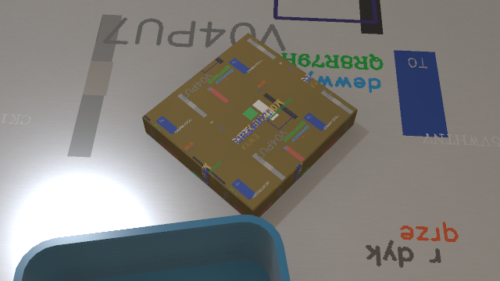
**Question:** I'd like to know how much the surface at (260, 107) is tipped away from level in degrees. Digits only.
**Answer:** 0

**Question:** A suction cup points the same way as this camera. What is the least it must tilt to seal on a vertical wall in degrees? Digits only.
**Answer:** 58

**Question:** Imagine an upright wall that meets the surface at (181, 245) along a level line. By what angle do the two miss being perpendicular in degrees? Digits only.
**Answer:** 90

